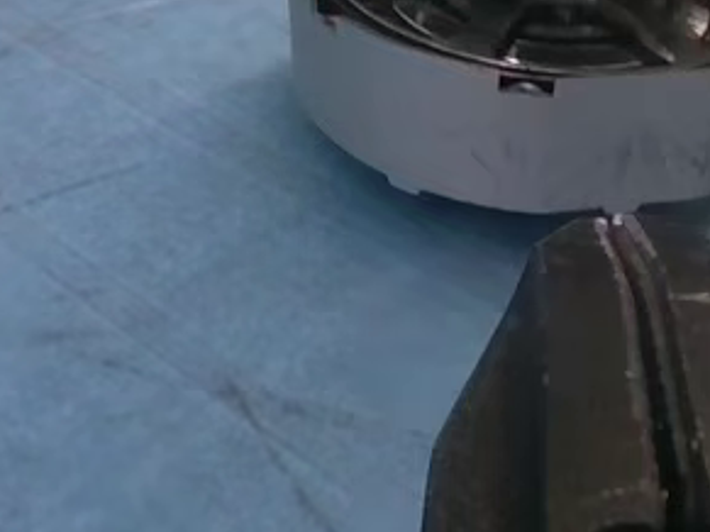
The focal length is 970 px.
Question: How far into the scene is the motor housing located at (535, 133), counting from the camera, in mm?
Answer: 140 mm

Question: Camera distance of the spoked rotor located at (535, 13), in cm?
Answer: 14.0 cm

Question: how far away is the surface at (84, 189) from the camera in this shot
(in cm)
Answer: 16.8 cm

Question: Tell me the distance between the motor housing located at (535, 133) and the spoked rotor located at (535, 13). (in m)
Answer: 0.018 m

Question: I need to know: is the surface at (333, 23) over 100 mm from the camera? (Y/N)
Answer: Y

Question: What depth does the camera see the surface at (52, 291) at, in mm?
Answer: 149 mm

